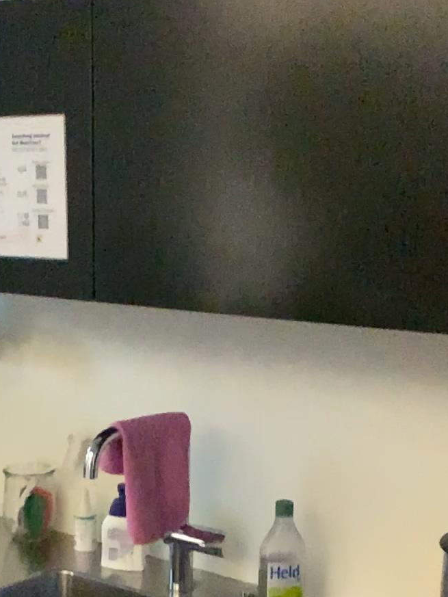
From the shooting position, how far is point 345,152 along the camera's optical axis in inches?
55.6

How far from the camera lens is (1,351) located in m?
2.27

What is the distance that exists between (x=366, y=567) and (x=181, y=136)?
0.79m

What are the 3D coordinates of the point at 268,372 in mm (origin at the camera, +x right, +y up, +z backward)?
(78, -130, -1918)

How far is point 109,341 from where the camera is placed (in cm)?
211

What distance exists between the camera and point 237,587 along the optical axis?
76.4 inches

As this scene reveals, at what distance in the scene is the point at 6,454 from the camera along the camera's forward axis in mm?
2281

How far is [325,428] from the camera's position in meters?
1.86

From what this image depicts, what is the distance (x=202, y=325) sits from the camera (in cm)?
198

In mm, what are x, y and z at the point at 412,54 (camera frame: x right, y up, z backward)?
(221, 286, -1351)

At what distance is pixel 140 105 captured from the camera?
159 centimetres

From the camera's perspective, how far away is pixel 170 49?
5.08ft

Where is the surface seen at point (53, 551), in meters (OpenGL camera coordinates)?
(-0.34, -0.50, -2.12)
